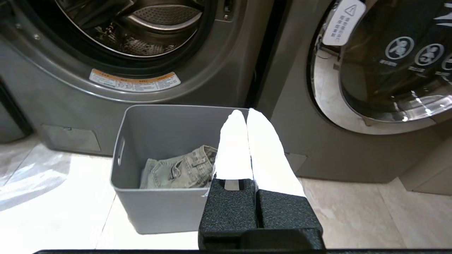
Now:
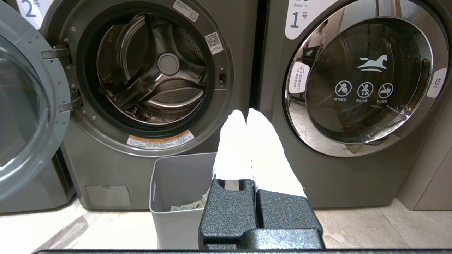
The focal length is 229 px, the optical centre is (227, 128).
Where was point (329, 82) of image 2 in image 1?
[383, 35]
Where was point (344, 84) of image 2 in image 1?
[403, 41]
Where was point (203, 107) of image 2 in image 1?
[196, 43]
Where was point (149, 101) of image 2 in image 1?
[129, 16]
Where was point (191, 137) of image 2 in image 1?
[177, 81]
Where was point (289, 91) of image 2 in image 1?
[323, 40]
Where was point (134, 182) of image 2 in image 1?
[103, 127]
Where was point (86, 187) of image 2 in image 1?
[42, 125]
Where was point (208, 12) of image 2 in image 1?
out of view
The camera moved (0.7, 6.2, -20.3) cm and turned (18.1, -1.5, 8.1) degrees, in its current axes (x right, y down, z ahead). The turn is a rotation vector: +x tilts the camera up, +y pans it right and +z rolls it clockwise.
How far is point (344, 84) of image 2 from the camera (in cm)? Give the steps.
In image 1: (403, 41)
Lens distortion: small
With the camera's turn undone = (403, 41) rotated by (-18.1, 1.5, -8.1) degrees = (390, 94)
Parallax in x = 390 - 344 = 46 px
Pixels from centre = 390 - 227 = 163 px
Depth = (focal length * move right - pixels from centre * move ahead) / parallax = (229 * 0.7 - 163 * (-20.3)) / 46 = (160.3 - (-3308.9)) / 46 = 3469.2 / 46 = 75.4 cm
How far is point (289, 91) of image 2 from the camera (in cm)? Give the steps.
In image 1: (323, 40)
Lens distortion: small
With the camera's turn undone = (323, 40) rotated by (-18.1, 1.5, -8.1) degrees = (315, 104)
Parallax in x = 315 - 289 = 26 px
Pixels from centre = 315 - 227 = 88 px
Depth = (focal length * move right - pixels from centre * move ahead) / parallax = (229 * 0.7 - 88 * (-20.3)) / 26 = (160.3 - (-1786.4)) / 26 = 1946.7 / 26 = 74.9 cm
